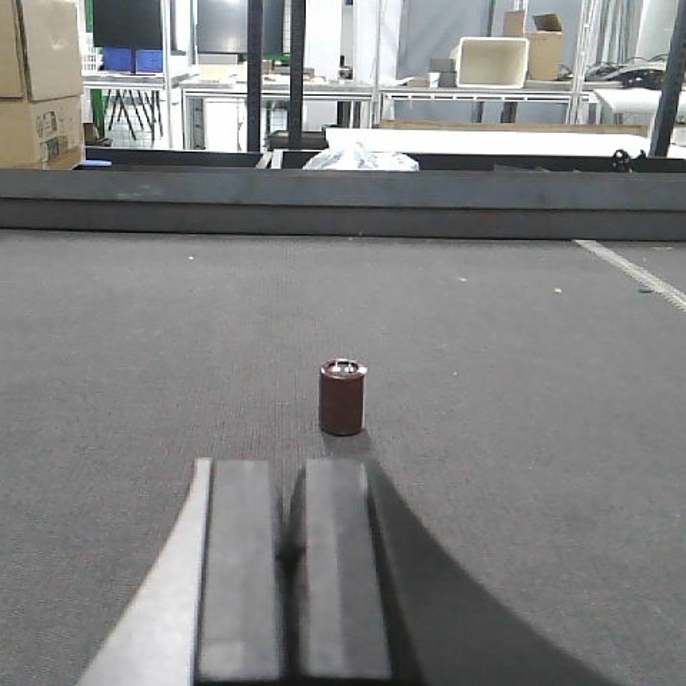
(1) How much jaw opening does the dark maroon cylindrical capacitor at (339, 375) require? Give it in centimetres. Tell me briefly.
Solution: The real width of the dark maroon cylindrical capacitor at (339, 375) is roughly 2.7 cm.
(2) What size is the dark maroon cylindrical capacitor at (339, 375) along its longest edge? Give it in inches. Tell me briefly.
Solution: Tip to tip, the dark maroon cylindrical capacitor at (339, 375) measures about 1.9 in.
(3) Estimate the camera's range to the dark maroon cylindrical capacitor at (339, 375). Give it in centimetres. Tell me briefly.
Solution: The camera sees the dark maroon cylindrical capacitor at (339, 375) at a depth of 43.1 cm.
